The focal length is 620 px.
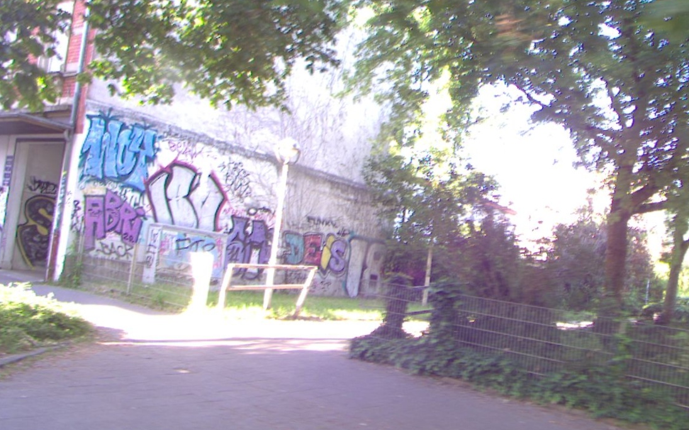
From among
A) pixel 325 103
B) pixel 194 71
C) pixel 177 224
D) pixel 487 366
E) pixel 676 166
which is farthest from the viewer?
pixel 325 103

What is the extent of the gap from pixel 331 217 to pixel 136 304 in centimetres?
926

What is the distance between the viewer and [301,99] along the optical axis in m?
20.5

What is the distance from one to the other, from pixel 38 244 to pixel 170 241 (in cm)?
408

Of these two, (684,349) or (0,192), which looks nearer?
(684,349)

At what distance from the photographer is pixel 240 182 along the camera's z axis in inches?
740

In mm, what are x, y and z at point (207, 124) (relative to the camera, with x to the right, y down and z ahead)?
(-3645, -2371, 18045)

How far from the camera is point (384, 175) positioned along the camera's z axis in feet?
71.6

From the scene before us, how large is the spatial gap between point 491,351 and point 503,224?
1.80m

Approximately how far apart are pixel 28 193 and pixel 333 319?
922 centimetres

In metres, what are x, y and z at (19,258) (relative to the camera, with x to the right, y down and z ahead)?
(-8.42, 1.17, 17.93)

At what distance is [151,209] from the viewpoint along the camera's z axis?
16.9 m

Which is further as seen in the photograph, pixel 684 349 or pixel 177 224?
pixel 177 224

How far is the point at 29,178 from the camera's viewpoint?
59.0 feet

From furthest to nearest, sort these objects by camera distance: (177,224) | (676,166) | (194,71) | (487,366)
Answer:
(177,224), (676,166), (194,71), (487,366)

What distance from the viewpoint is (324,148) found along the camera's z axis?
2127cm

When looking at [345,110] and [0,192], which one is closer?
[0,192]

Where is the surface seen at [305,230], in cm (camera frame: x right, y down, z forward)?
(-121, 49, 2073)

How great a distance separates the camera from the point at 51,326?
27.7 feet

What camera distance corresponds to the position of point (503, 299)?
885 cm

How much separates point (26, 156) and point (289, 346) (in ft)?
37.0

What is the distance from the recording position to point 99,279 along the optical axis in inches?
624

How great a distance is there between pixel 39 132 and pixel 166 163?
9.16 ft
